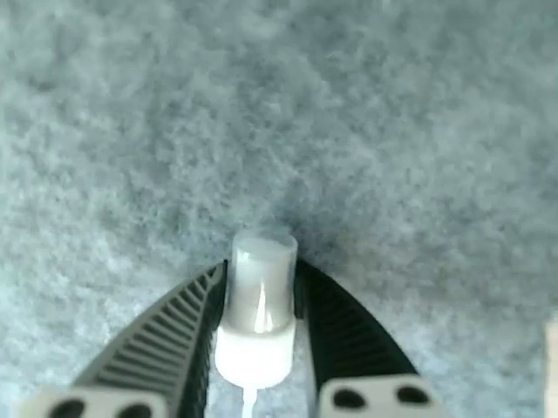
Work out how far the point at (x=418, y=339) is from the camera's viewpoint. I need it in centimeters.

about 14 centimeters

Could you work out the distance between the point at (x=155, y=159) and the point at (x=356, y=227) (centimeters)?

about 7 centimeters

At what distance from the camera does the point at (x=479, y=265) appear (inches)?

about 5 inches

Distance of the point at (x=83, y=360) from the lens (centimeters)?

about 15 centimeters

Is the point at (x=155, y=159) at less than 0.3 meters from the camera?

yes

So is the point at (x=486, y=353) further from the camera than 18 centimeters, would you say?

no

